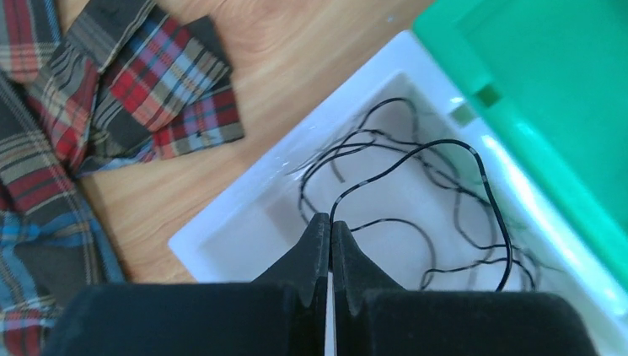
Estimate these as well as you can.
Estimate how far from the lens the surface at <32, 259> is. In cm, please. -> Around 22.4 cm.
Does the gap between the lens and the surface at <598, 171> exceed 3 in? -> Yes.
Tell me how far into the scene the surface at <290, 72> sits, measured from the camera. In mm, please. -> Around 207 mm.
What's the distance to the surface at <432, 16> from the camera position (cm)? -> Around 11.6 cm.
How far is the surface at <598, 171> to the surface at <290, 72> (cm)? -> Around 17.2 cm.
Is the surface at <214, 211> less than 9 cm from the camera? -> No.
